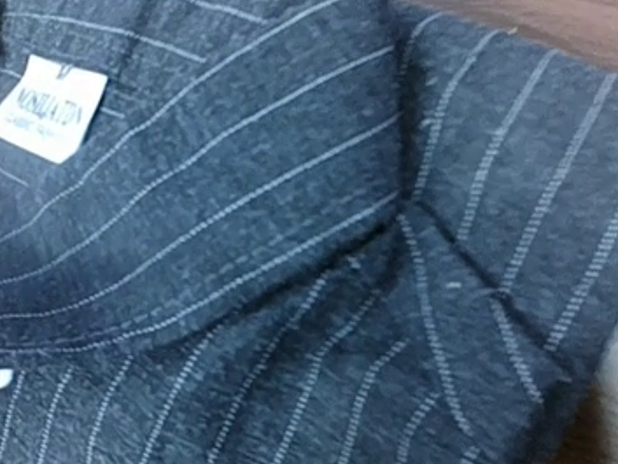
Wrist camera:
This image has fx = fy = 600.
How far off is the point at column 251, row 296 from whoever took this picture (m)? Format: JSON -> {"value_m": 0.096}
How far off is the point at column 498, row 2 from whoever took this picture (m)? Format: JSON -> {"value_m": 0.114}
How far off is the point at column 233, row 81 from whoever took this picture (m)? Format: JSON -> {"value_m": 0.094}
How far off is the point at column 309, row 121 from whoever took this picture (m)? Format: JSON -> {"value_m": 0.092}
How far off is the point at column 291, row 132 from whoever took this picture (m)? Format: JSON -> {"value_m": 0.093}
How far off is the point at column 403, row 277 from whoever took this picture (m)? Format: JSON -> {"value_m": 0.096}
